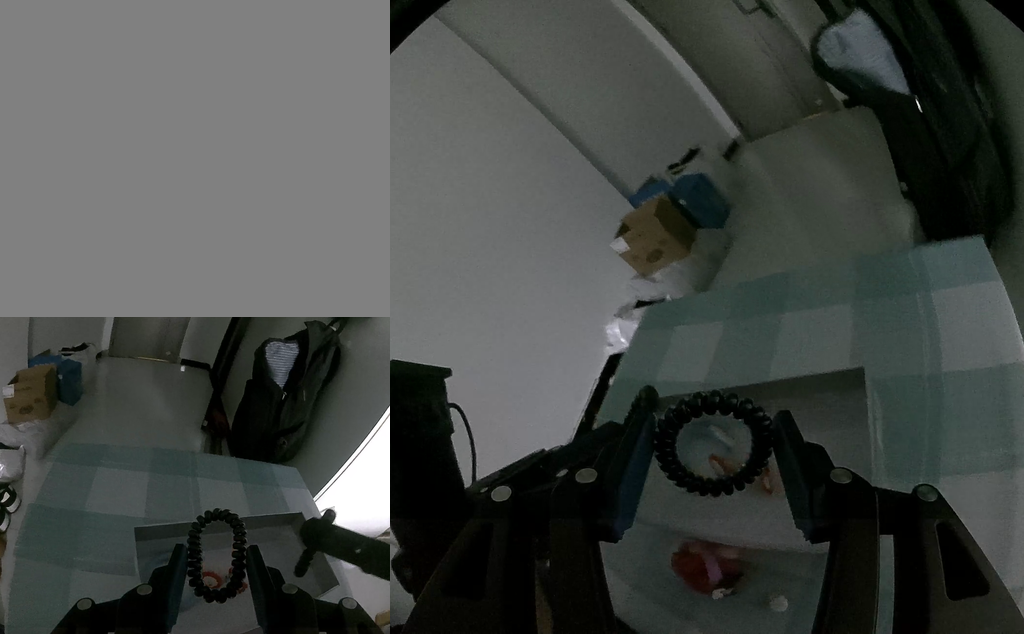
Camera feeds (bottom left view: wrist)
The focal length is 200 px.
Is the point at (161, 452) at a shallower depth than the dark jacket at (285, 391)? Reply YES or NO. YES
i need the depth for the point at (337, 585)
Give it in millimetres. around 142 millimetres
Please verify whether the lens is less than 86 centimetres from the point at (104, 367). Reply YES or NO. NO
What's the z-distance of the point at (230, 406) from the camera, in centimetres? around 114.7 centimetres
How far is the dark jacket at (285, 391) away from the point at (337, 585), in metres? around 0.436 metres
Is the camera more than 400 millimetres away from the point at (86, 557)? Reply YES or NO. NO
